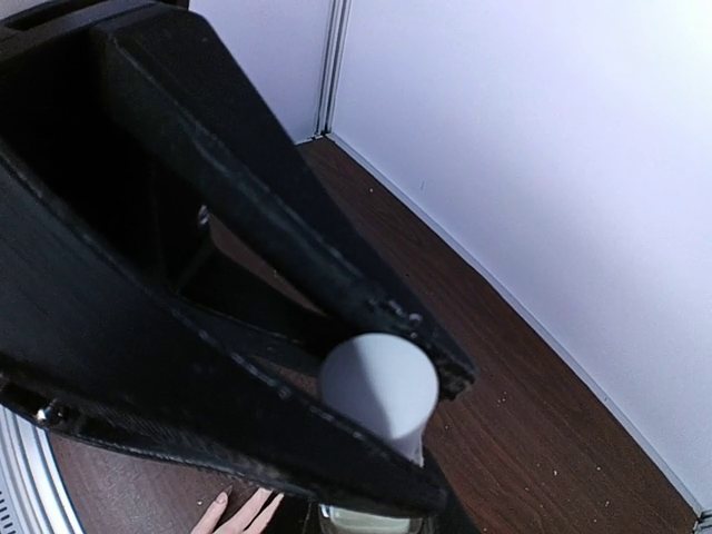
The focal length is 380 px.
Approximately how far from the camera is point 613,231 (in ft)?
1.467

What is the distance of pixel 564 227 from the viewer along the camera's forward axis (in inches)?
20.09

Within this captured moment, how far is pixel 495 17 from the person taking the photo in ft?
1.455

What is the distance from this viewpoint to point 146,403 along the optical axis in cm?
3.2

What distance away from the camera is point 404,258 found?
2.060 ft

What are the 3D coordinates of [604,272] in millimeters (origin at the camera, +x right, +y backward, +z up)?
(359, -478, -11)

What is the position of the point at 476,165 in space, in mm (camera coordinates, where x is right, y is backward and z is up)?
(192, -595, 165)

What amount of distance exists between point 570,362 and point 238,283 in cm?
64.3

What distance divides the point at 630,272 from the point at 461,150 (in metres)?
0.337

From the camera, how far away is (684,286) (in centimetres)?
37.8

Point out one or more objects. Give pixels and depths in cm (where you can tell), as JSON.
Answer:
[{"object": "cap", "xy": [378, 384], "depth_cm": 4.6}, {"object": "small clear bottle", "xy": [367, 521]}]

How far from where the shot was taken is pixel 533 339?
567 mm

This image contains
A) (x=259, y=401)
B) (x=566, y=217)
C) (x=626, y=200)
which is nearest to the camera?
(x=259, y=401)

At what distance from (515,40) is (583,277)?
36.6cm

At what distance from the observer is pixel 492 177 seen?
1.903 ft

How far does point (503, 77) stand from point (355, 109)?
1.184 feet

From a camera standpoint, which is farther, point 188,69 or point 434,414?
point 434,414

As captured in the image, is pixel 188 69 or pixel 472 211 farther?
pixel 472 211
